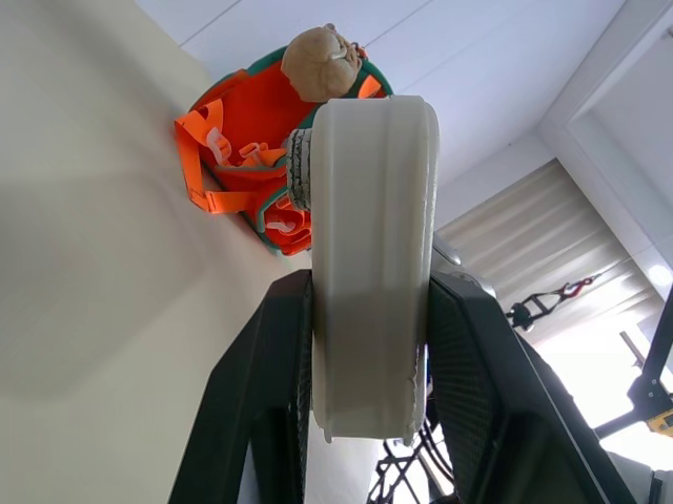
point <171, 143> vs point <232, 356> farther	point <171, 143>
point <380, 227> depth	8.3 cm
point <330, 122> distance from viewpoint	8.3 cm
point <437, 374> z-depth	8.0 cm
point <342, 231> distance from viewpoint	8.4 cm
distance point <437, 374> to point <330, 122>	5.4 cm
